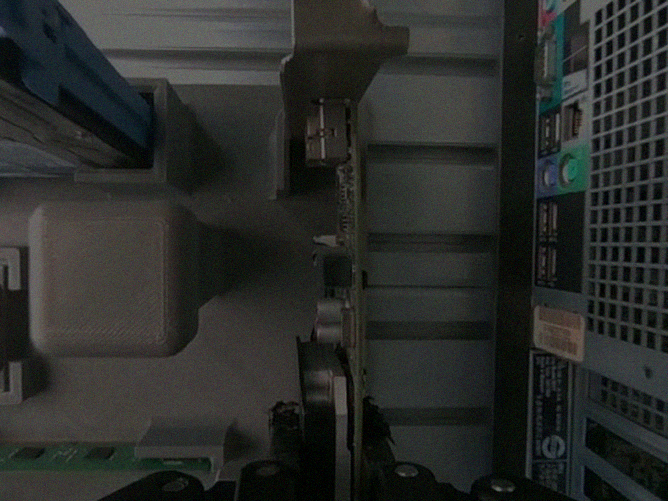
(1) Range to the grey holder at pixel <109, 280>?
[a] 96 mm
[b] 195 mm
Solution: a
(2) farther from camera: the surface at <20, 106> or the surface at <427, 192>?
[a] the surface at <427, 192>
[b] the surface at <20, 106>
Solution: a
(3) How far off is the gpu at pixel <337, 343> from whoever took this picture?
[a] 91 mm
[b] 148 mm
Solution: b
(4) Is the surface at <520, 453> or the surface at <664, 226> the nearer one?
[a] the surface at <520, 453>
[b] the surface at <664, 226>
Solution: b
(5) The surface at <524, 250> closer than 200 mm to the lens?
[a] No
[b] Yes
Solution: a
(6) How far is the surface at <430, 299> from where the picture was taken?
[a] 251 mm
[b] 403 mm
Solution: a
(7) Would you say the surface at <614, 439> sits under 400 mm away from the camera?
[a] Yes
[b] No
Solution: a
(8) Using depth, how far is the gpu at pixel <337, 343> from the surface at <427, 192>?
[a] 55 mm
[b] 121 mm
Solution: b
